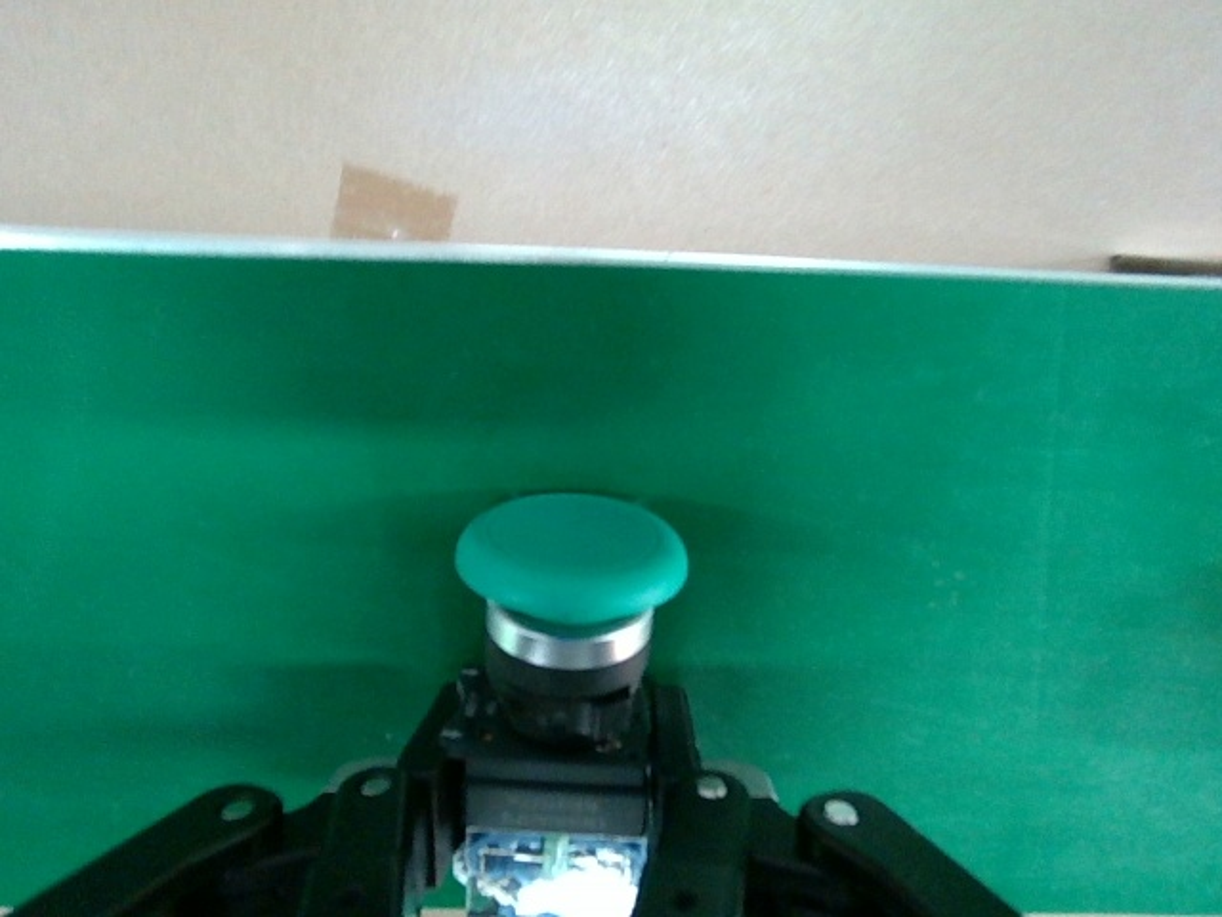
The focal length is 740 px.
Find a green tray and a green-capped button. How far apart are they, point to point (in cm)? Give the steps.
Green tray: pixel (940, 486), depth ≈ 13.9 cm
Green-capped button: pixel (558, 558), depth ≈ 12.3 cm
Gap across the image ≈ 7.2 cm
Depth gap = 13.9 − 12.3 = 1.6 cm
Total distance = √(gap across the image² + depth gap²) = √(7.2² + 1.6²) = 7.4 cm
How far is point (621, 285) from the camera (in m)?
0.125
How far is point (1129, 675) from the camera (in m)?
0.155
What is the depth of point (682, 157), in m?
0.184
